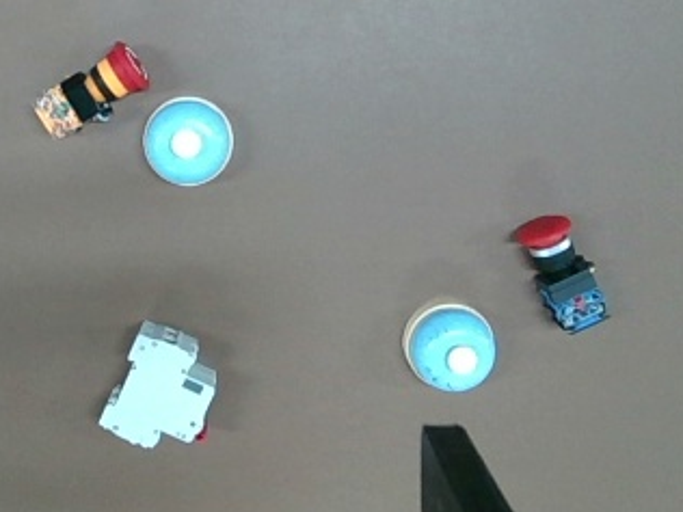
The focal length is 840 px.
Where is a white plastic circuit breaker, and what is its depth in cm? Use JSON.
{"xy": [165, 396], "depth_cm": 58.7}
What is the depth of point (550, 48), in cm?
59.6
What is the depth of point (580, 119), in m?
0.600
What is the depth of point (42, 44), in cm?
60.3
